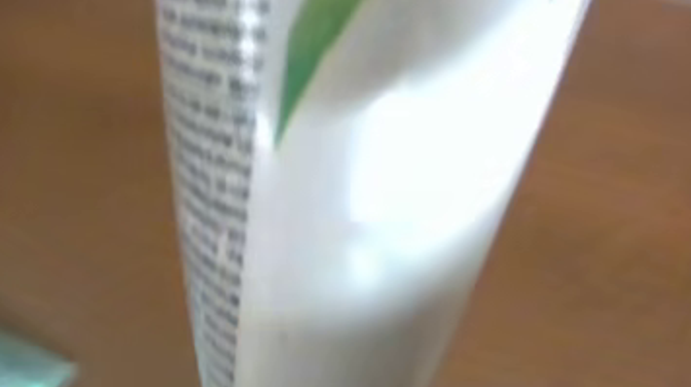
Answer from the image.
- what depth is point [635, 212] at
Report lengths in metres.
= 0.355
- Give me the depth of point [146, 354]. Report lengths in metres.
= 0.339
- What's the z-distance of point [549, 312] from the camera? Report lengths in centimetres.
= 34.4
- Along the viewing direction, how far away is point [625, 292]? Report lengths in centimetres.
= 34.6
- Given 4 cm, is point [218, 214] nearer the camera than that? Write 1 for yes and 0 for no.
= 0
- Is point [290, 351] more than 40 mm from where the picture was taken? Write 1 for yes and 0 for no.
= 1
